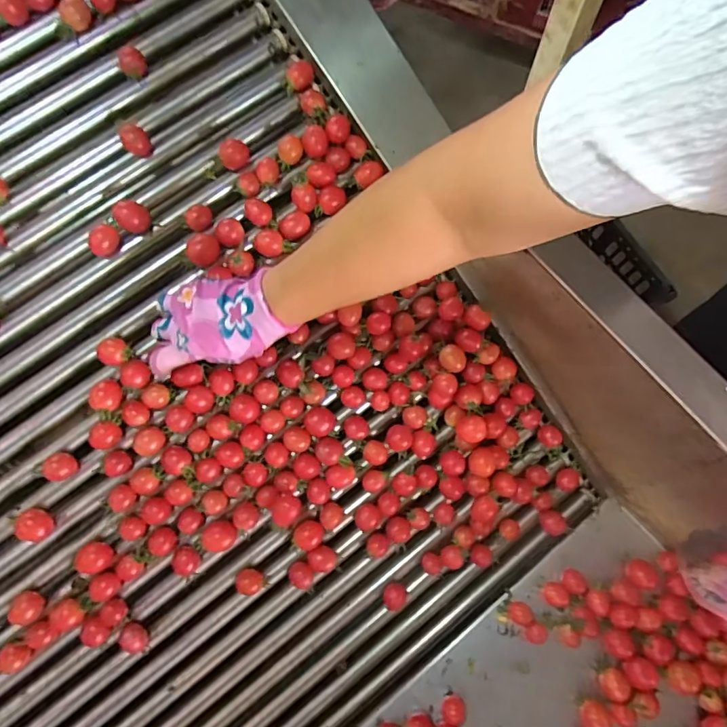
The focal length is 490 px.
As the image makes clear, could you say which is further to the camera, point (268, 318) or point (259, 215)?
point (259, 215)

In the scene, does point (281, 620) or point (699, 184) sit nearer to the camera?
point (699, 184)

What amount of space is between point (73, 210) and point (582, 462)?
0.663m

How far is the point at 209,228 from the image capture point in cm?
51.7

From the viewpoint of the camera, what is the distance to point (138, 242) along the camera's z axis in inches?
20.03

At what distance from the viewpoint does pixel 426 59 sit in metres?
1.554

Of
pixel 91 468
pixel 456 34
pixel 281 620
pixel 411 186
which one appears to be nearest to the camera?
pixel 411 186

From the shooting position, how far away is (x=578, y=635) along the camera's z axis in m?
0.543

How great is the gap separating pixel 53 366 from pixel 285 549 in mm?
317

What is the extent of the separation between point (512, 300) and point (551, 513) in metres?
0.278

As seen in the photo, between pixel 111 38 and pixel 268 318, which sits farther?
pixel 111 38

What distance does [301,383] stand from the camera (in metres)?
0.527

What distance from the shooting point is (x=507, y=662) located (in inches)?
22.02

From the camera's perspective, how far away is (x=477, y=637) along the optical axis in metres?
0.570

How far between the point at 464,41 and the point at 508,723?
1630mm

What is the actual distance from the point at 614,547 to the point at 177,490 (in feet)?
1.686

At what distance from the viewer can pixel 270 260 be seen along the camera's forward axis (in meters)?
0.538

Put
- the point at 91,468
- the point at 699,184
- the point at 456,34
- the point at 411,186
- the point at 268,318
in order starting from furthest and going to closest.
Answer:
the point at 456,34 > the point at 91,468 > the point at 268,318 > the point at 411,186 > the point at 699,184

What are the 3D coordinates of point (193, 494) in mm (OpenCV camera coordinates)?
(-182, 141, 522)

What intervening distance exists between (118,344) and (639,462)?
0.548m

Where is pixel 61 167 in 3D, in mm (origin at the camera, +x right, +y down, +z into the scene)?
(-322, -209, 520)

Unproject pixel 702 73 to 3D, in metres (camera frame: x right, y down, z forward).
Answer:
(0.121, -0.103, 0.174)

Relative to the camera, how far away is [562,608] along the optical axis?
22.13 inches
